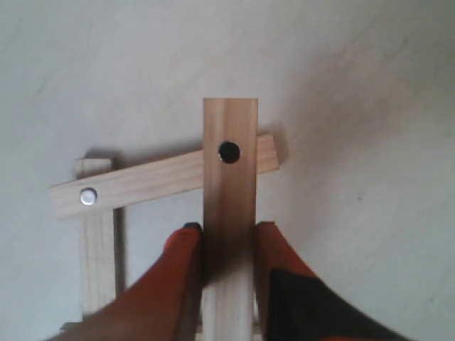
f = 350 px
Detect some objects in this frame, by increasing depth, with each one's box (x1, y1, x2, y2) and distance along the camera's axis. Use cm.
1. wooden strip: [50, 134, 279, 218]; 17.0 cm
2. wooden strip: [75, 159, 117, 317]; 18.0 cm

